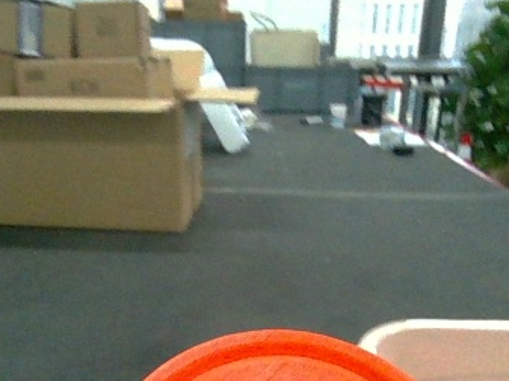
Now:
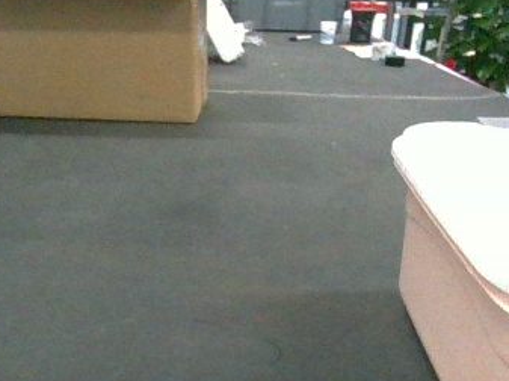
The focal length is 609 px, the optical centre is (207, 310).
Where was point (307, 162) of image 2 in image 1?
[293, 286]
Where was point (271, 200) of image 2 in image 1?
hidden
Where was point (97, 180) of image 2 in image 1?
[63, 312]
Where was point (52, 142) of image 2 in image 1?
[28, 259]
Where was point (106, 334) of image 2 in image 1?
out of view
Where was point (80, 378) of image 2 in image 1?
out of view
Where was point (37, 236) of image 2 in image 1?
out of view
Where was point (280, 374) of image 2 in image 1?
out of view
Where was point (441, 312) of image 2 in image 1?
out of view
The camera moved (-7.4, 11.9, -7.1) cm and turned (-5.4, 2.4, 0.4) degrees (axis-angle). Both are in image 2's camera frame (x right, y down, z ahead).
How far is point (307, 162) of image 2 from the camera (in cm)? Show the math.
Same point in image 1: (293, 286)
Lens distortion: small
Without the rotation = (293, 286) rotated by (5.4, -2.4, -0.4) degrees = (267, 228)
Disparity in y = 228 - 162 = 66 px
Pixels from centre = 228 - 310 = -82 px
Depth = (focal length * move down - pixels from centre * move ahead) / disparity = (609 * 11.9 - (-82) * (-7.1)) / 66 = (7247.1 - 582.2) / 66 = 6664.9 / 66 = 101.0 cm
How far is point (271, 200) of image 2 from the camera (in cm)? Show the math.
Same point in image 1: hidden, so can't triangulate
Depth ~ 84.8 cm
